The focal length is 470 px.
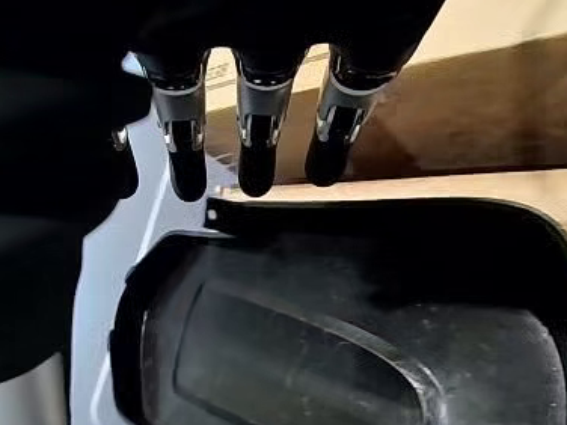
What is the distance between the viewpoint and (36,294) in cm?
5.8

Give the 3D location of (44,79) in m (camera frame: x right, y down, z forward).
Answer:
(-0.026, -0.014, 0.051)

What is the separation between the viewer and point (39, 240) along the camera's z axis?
56mm

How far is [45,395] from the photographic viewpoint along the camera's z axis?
6.6 cm

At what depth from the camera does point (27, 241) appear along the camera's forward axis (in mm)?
54

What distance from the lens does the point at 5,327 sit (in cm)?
5.7

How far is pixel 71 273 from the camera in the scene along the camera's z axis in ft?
0.207

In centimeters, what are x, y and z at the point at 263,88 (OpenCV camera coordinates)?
(-0.6, -3.2, 13.0)

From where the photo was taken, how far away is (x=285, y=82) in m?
0.126

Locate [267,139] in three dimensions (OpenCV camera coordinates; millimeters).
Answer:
(-6, -24, 163)

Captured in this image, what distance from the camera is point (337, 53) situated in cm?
10.6

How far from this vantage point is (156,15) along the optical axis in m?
0.064
